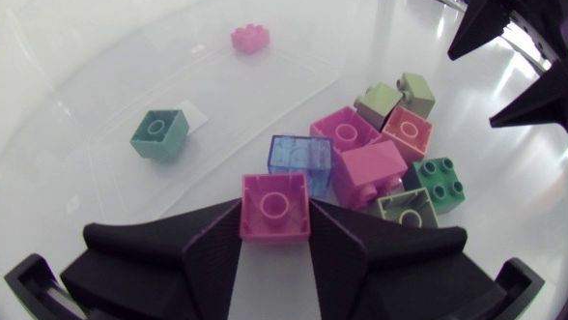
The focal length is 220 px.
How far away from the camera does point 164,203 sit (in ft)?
0.409

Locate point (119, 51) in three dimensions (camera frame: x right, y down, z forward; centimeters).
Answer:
(-30.9, -19.8, 28.7)

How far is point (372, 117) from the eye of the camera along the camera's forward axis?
124 mm

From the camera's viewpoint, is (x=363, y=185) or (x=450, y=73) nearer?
(x=363, y=185)

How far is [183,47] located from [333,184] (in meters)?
0.267

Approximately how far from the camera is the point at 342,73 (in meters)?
0.191

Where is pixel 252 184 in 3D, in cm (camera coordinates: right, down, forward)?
(-1.5, 1.1, 10.2)

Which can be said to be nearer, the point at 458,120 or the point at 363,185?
the point at 363,185

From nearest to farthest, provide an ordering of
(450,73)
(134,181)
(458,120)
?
(134,181) → (458,120) → (450,73)

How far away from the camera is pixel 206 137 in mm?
154

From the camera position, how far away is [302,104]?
168 mm

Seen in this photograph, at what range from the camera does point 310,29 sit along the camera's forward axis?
25.3 centimetres

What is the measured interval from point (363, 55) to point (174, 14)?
43.1 centimetres

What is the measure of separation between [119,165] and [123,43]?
0.352m

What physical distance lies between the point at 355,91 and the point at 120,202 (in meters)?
0.209

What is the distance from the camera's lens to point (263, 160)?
14.1 cm

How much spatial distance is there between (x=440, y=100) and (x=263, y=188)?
193 mm

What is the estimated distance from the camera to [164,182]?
133mm

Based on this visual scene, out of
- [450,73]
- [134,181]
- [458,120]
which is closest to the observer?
[134,181]

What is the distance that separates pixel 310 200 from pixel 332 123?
58mm

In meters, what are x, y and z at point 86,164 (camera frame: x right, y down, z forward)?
(-0.184, 0.009, 0.143)

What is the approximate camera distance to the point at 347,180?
10.2cm

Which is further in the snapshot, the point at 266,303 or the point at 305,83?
the point at 305,83
